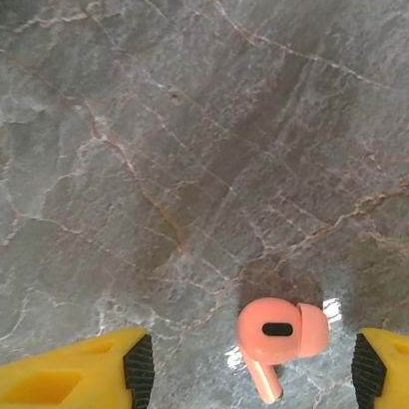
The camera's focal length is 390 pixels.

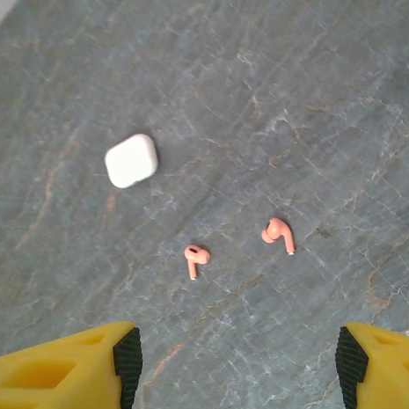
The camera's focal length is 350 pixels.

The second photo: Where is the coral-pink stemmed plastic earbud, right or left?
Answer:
right
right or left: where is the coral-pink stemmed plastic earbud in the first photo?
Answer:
right
